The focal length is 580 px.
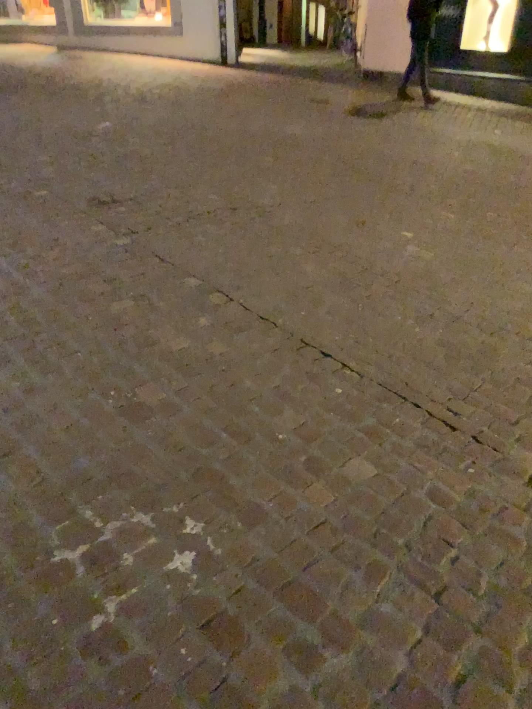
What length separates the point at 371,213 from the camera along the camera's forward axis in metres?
4.36

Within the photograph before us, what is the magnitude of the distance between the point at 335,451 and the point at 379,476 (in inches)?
6.7

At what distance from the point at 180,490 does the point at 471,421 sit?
1127mm

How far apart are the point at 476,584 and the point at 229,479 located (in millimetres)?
749

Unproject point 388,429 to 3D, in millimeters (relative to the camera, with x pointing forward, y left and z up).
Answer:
(2107, -443, -297)

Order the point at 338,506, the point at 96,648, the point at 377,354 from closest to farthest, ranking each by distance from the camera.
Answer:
the point at 96,648 → the point at 338,506 → the point at 377,354

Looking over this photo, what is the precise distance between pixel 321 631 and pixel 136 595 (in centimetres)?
46

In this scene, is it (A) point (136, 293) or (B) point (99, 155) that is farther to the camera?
(B) point (99, 155)

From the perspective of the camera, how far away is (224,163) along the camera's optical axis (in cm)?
488

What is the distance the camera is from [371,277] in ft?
11.0

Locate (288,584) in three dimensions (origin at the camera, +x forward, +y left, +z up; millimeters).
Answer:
(1494, -60, -607)

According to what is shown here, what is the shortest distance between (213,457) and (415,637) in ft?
2.60

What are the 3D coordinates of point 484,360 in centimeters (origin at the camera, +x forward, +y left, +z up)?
(261, -98, -6)

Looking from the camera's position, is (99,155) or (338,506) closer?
(338,506)

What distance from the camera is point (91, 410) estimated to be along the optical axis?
79.6 inches

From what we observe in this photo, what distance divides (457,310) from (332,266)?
763 millimetres

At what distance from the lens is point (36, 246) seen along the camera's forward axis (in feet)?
10.4

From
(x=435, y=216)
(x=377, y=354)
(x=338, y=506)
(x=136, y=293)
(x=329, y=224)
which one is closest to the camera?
(x=338, y=506)

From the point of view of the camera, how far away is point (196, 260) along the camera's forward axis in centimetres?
323

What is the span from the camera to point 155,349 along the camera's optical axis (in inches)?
94.4

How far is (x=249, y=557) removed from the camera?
1.56 meters

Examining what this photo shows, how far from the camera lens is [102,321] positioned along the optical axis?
8.38ft

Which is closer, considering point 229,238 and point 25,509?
point 25,509
